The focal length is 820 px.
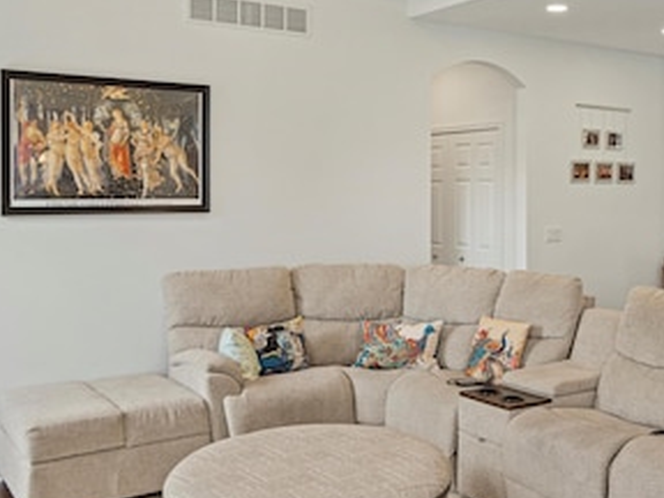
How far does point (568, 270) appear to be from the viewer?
6.81 metres

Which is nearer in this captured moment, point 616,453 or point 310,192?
point 616,453

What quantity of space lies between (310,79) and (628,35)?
2662 mm

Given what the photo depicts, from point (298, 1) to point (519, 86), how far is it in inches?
81.3

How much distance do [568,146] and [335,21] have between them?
236cm

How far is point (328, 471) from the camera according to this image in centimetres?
296

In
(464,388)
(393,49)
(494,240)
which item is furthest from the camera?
(494,240)

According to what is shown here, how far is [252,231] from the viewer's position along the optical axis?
527 cm

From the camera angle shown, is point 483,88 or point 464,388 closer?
point 464,388

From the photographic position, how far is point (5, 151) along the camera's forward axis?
4545 mm

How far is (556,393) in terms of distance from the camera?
364 cm

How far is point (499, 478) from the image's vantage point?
3.60 m

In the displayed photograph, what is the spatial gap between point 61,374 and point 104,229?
2.63 feet

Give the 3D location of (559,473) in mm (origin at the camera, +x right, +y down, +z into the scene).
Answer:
(906, 895, 3197)

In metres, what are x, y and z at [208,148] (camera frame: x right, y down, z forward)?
(-0.71, -0.61, 5.09)

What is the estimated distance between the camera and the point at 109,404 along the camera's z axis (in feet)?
13.6

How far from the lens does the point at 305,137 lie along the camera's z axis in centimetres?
542

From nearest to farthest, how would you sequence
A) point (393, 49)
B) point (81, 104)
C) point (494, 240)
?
point (81, 104) < point (393, 49) < point (494, 240)

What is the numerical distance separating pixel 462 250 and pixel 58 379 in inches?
144

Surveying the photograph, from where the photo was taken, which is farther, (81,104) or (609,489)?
(81,104)

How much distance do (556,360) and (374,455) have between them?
1404mm

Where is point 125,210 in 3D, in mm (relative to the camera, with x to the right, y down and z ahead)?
(-1118, -225, 4868)

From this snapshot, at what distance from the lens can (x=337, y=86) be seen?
550 cm
